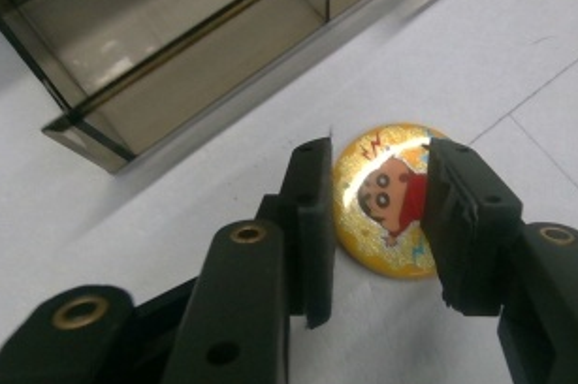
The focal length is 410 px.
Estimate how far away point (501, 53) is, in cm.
12.9
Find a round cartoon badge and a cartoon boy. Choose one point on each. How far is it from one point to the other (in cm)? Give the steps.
Round cartoon badge: pixel (381, 164), depth ~ 10.3 cm
Cartoon boy: pixel (392, 192), depth ~ 10.2 cm
Offset in the image plane ~ 0.8 cm
Depth offset = 10.3 - 10.2 = 0.1 cm
Straight-line distance = sqrt(offset in the image plane**2 + depth offset**2) = sqrt(0.8**2 + 0.1**2) = 0.8 cm
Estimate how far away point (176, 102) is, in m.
0.121
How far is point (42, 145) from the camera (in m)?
0.117
